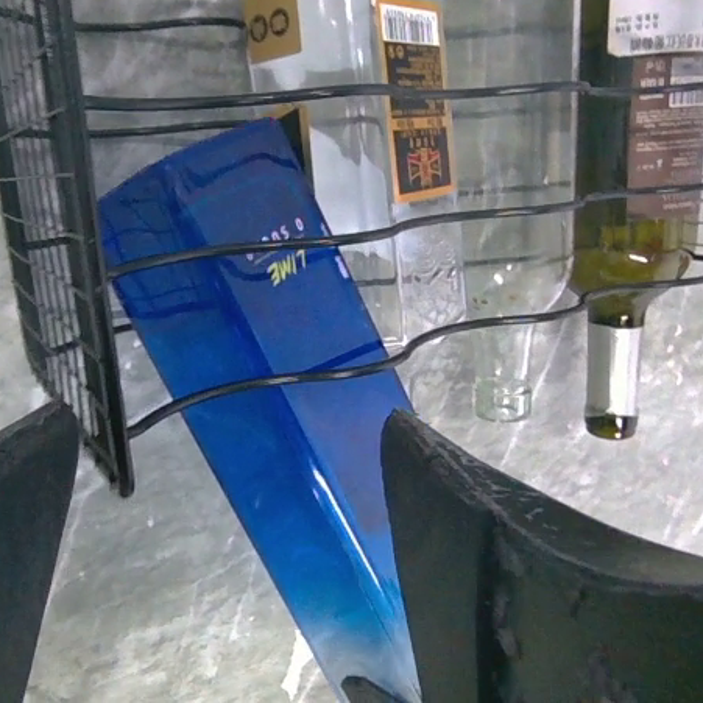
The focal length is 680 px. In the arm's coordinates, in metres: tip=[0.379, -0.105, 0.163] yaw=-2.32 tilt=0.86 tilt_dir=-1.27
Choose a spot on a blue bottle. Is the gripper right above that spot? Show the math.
Blue bottle: pixel (240, 317)
Where the gripper would land: (59, 319)
Error right in the image ≈ 0.036 m
Error up in the image ≈ 0.011 m
Image right, in the arm's axes = (cos(yaw), sin(yaw)) = (cos(-2.32), sin(-2.32)) = (-0.681, -0.732)
Image up, in the arm's axes = (-sin(yaw), cos(yaw)) = (0.732, -0.681)
Move = error right × image right + error up × image up = 0.036 × (-0.681, -0.732) + 0.011 × (0.732, -0.681) = (-0.016, -0.034) m
New position = tip + move = (0.379, -0.105) + (-0.016, -0.034) = (0.363, -0.139) m
Distance to move = √((-0.016)² + (-0.034)²) = 0.038 m
Lined up (within 0.02 m)? 0.038 ≥ 0.02, so no
